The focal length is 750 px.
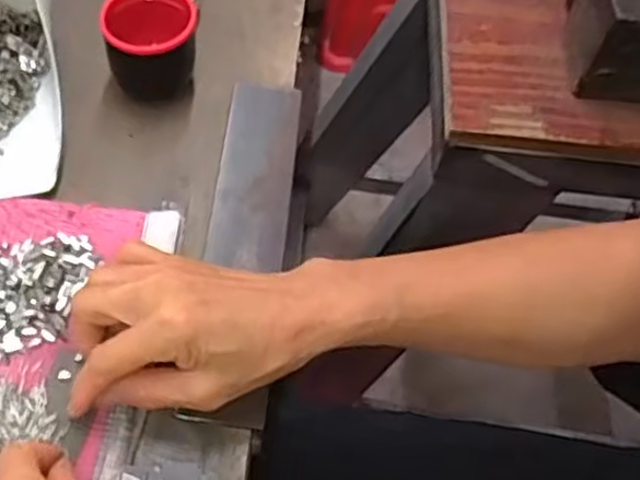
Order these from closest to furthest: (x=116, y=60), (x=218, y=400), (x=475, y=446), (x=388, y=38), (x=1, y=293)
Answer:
(x=218, y=400)
(x=1, y=293)
(x=116, y=60)
(x=475, y=446)
(x=388, y=38)

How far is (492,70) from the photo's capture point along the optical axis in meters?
0.622

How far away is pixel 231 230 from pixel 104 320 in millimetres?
121

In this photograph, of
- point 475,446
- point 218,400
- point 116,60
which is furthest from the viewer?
point 475,446

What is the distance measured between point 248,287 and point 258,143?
15.6 cm

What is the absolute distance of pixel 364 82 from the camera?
3.109 ft

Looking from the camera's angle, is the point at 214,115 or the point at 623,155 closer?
the point at 214,115

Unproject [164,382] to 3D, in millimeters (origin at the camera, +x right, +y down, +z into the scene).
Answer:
(-78, 71, 367)

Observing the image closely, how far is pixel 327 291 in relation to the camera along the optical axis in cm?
39.3

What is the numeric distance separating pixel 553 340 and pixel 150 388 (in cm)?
21.6

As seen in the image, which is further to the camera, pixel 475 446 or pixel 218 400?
pixel 475 446

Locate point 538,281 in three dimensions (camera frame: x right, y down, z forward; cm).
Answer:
(11.1, 2.1, 41.8)

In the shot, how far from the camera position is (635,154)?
23.70 inches

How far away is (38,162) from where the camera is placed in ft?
1.551

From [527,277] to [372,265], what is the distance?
80mm

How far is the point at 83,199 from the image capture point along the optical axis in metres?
0.469

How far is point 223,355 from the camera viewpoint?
359mm

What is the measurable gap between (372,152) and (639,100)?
0.504 meters

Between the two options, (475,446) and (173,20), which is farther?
(475,446)

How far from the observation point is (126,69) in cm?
51.2

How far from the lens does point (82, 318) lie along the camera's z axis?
0.372 meters

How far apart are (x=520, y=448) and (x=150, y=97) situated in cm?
37.7

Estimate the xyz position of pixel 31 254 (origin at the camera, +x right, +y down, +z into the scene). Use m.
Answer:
(-0.175, 0.009, 0.431)
